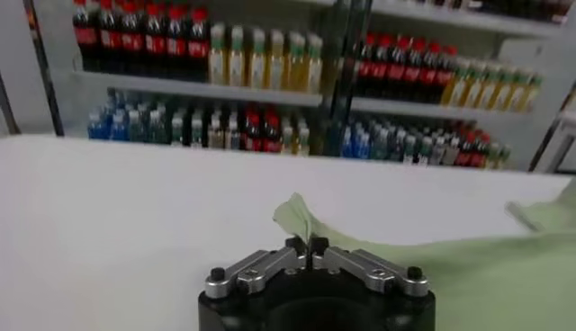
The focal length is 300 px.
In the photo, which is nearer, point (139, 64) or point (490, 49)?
point (139, 64)

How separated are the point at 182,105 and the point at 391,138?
92.2 cm

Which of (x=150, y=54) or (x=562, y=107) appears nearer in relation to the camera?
(x=150, y=54)

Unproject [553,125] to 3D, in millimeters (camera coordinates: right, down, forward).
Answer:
(1111, -189, 1234)

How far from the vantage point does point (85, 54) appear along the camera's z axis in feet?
3.30

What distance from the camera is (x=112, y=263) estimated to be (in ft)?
0.82

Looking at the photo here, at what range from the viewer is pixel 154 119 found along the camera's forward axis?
3.684 ft

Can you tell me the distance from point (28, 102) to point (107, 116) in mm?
882

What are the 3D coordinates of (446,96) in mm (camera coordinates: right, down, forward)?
(674, -313, 1253)

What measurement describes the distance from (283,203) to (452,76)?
117.7cm

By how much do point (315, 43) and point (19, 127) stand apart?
1713 mm

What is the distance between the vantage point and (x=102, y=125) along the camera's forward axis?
1.10 m

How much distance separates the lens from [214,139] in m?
1.18

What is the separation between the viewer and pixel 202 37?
1.03 m

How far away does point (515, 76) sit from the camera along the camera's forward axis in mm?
1233

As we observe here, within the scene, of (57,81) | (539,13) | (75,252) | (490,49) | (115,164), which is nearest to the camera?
(75,252)

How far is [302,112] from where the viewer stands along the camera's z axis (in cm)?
135.2

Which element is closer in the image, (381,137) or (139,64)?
(139,64)

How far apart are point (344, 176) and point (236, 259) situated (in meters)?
0.22

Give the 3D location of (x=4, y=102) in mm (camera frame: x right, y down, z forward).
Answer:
(-1499, -357, 1560)

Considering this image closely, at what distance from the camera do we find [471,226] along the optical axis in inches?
14.64

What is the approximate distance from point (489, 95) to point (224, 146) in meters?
1.14

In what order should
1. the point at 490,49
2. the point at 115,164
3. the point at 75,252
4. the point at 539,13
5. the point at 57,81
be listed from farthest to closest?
the point at 490,49 > the point at 539,13 > the point at 57,81 > the point at 115,164 > the point at 75,252
